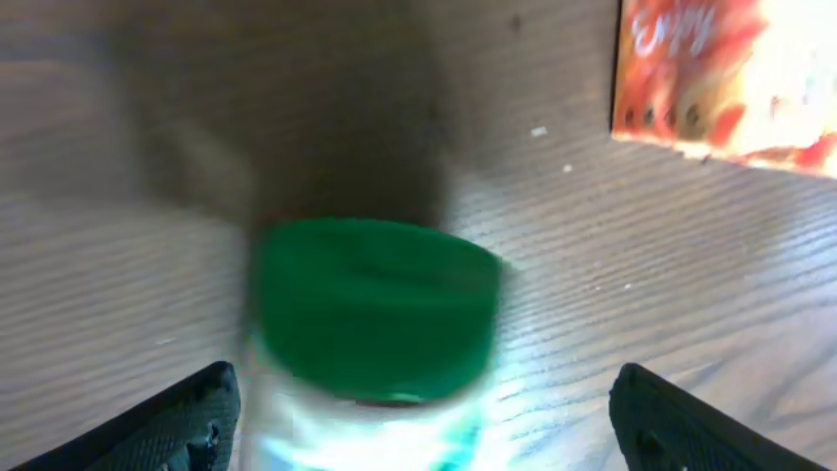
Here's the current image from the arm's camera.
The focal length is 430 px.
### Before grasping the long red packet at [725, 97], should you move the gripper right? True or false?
true

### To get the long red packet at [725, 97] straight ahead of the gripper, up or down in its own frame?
up

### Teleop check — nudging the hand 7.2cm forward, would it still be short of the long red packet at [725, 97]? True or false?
false

